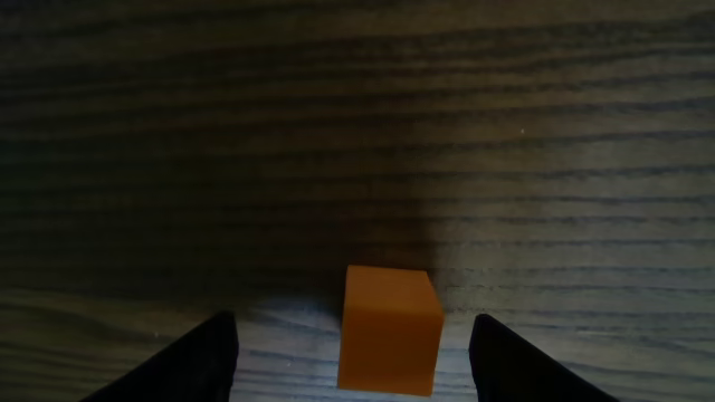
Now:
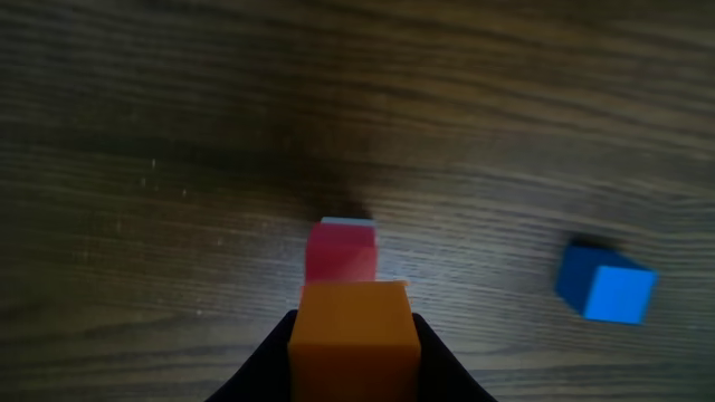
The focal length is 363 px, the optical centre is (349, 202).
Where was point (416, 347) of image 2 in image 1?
on the gripper
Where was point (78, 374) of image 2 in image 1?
out of view
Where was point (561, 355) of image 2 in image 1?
out of view
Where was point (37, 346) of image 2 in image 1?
out of view
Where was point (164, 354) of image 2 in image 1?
out of view
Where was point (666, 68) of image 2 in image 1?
out of view
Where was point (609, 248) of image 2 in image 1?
out of view
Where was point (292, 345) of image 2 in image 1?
on the gripper
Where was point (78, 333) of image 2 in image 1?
out of view
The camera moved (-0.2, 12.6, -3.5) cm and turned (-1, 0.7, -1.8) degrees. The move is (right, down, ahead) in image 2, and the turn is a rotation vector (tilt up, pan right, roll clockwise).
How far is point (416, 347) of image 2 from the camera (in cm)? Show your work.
Same point in image 1: it moves with the camera, so can't triangulate
Estimated depth: about 7.2 cm
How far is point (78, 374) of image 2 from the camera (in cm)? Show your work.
Same point in image 1: out of view, so can't triangulate
Estimated depth: about 20.0 cm
